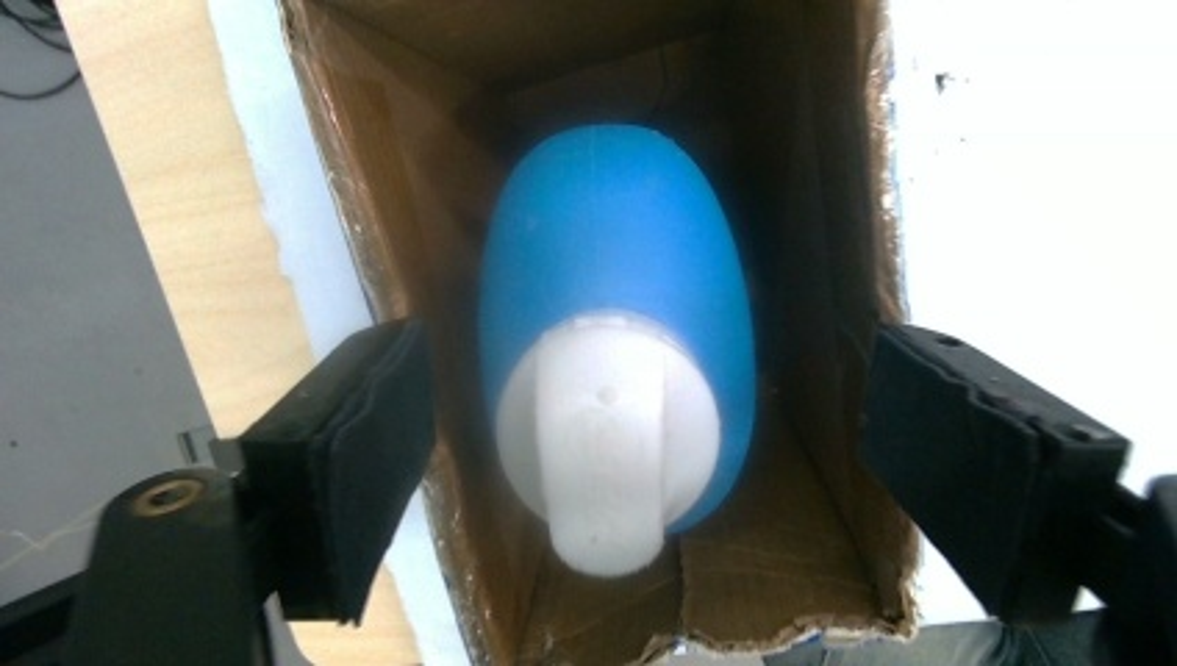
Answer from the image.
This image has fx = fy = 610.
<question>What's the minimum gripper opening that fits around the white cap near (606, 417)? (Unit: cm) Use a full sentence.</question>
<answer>The white cap near (606, 417) is roughly 3.1 cm across.</answer>
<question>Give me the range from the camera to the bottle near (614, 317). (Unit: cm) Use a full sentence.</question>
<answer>From the lens, the bottle near (614, 317) is about 8.8 cm away.</answer>
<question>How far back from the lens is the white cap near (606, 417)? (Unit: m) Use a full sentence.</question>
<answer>The white cap near (606, 417) sits 0.077 m from the camera.</answer>
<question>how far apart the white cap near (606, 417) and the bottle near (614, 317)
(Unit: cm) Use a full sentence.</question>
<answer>Going straight from the white cap near (606, 417) to the bottle near (614, 317) covers 1.7 cm.</answer>
